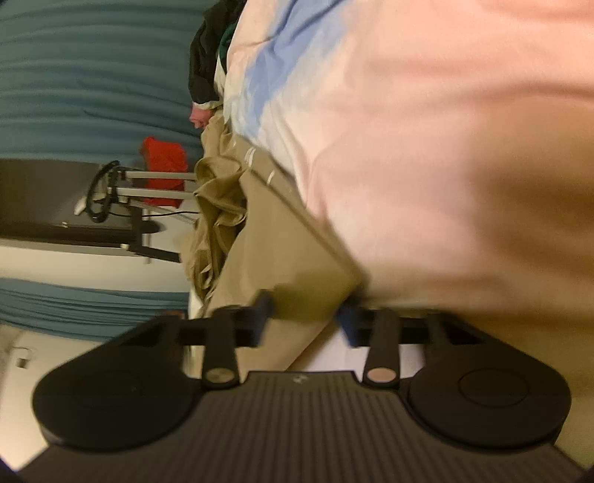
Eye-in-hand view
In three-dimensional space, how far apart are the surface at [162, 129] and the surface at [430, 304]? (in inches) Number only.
58.6

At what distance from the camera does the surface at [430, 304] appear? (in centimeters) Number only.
10.5

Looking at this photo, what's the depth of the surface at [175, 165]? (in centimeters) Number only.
107.2

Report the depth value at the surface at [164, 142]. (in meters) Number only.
0.998

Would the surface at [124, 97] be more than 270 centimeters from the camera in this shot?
No.

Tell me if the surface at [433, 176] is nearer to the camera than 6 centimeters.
No.

